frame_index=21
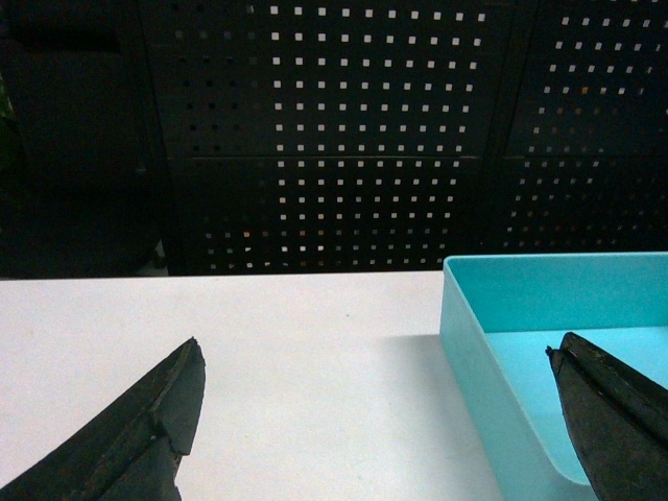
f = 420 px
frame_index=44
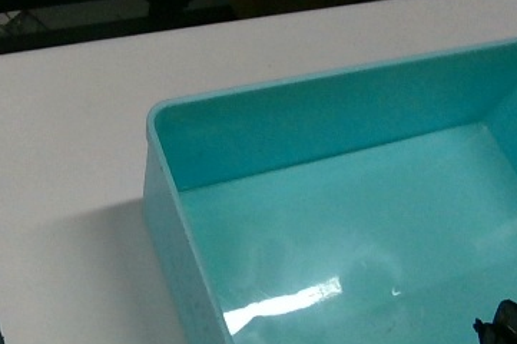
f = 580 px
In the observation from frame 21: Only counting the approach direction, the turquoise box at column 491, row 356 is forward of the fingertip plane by seventeen centimetres.
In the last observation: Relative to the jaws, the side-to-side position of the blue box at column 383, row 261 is twelve centimetres right.
